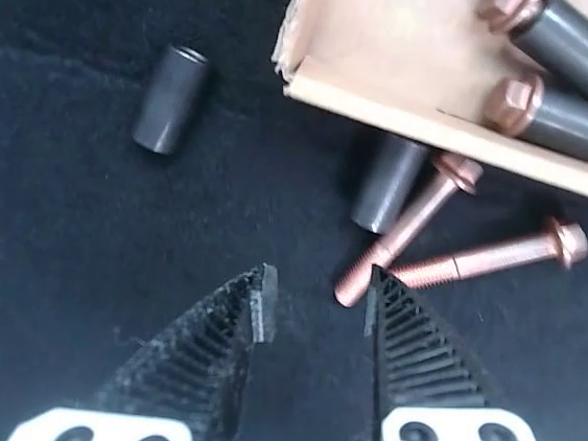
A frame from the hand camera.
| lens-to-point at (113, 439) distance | 8 cm |
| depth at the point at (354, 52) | 18 cm |
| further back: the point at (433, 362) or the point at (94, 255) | the point at (94, 255) |
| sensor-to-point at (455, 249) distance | 20 cm |
